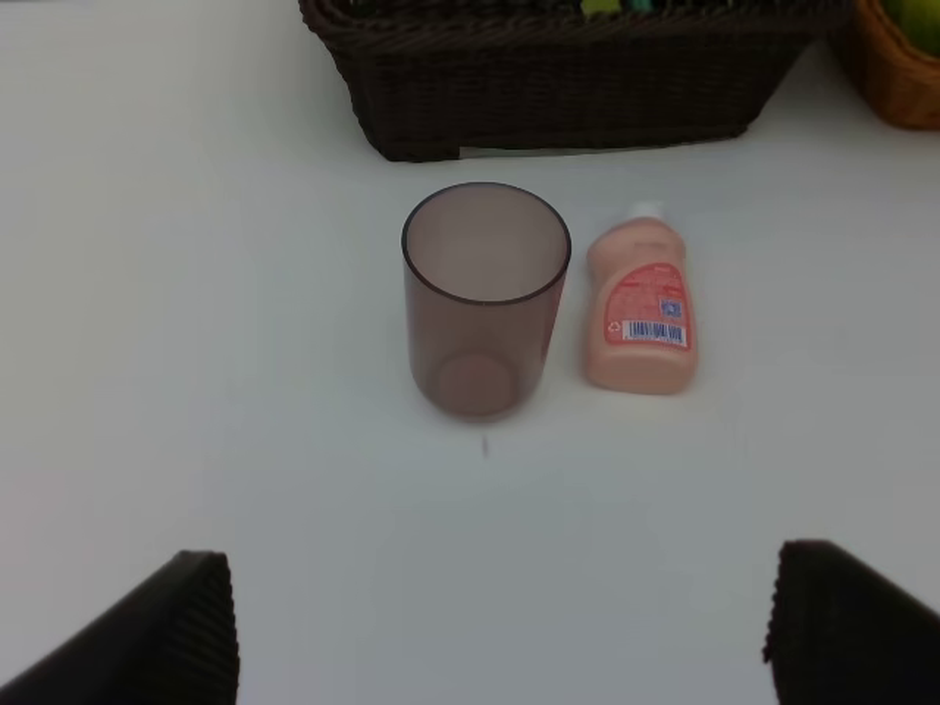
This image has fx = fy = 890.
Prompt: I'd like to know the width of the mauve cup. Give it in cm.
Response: 6.1

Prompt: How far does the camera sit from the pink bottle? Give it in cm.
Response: 41.4

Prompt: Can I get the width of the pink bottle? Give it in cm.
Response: 4.7

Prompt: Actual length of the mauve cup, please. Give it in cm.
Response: 10.9

